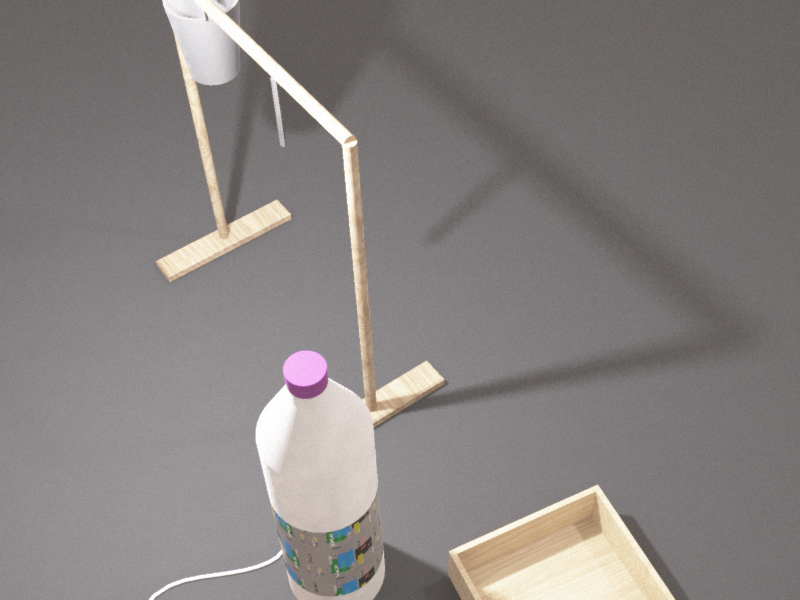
Operator: Identify the one closer to the camera: the bottle at pixel <323, 484> or the cup at pixel <205, 40>.
Robot: The bottle
Operator: What's the z-distance of the surface at <627, 553> from the camera? Give it in cm.
Robot: 98.0 centimetres
Operator: The surface at <311, 564> and the surface at <151, 14>: which is further from the camera?
Robot: The surface at <151, 14>
Operator: Give the depth of the surface at <636, 583> relative to the camera. Give it in cm.
Robot: 98.6 centimetres
Operator: Length of the straight line joining the surface at <636, 583> and the bottle at pixel <323, 484>? Give it in cm.
Robot: 34.3 centimetres
